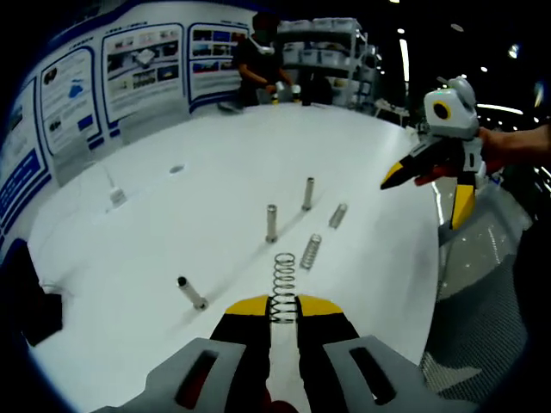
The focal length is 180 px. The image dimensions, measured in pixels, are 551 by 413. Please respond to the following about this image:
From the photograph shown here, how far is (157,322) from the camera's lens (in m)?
0.148

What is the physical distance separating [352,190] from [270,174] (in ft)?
0.594

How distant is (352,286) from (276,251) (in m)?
0.110

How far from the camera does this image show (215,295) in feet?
0.617

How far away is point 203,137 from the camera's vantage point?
609 millimetres

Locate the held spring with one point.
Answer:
(283, 279)

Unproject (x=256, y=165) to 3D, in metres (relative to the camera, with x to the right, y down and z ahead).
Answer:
(-0.053, -0.108, 0.425)

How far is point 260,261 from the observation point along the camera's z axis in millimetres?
228

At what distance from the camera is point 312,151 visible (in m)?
0.517

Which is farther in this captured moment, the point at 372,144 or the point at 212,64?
the point at 212,64

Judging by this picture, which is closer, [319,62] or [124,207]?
[124,207]

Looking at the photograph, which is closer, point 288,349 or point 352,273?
point 288,349

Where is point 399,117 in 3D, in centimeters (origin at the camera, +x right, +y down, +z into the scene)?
(357.7, -275.9, 398.5)

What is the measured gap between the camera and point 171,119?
81.1 centimetres

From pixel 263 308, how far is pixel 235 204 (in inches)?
9.59

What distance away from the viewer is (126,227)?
252 millimetres

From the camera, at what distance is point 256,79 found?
3.720 feet

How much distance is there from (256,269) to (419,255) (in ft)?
0.863
